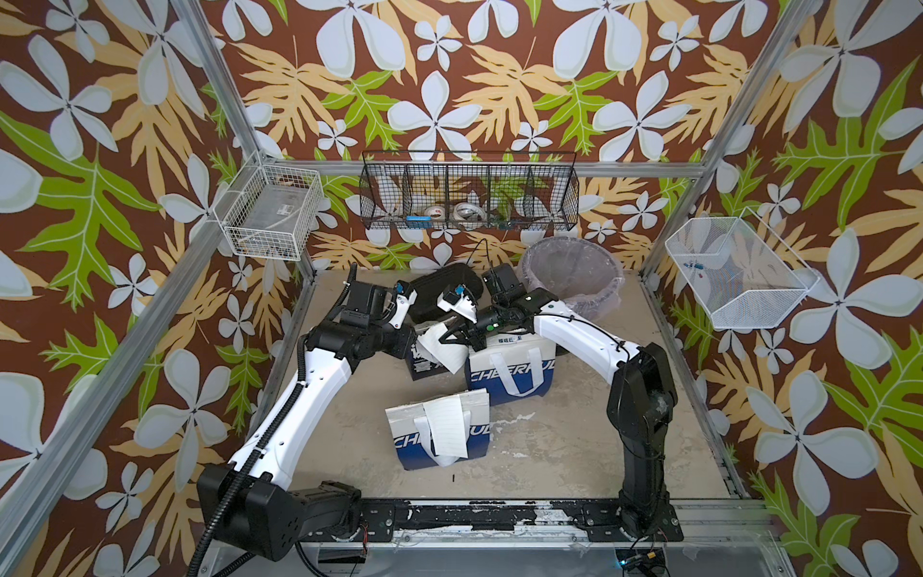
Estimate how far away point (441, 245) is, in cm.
119.2
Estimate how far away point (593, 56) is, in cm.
76.5
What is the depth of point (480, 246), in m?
1.188
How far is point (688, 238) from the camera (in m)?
1.059
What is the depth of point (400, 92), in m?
0.816
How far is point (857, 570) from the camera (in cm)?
58.6
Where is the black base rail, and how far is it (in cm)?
(516, 519), 76.4 cm
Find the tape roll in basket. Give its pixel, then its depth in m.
(469, 214), 0.992 m
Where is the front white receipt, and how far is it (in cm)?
(445, 417), 67.8 cm
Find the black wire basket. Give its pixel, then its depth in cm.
(408, 189), 98.1 cm
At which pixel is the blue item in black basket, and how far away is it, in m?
(413, 221), 0.910 m
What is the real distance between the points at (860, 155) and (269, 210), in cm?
117.4
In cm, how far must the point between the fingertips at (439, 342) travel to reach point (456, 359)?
6.1
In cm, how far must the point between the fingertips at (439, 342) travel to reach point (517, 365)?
18.3
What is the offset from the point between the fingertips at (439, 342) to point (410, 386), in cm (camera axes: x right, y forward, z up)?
-8.8, 15.0, -13.6
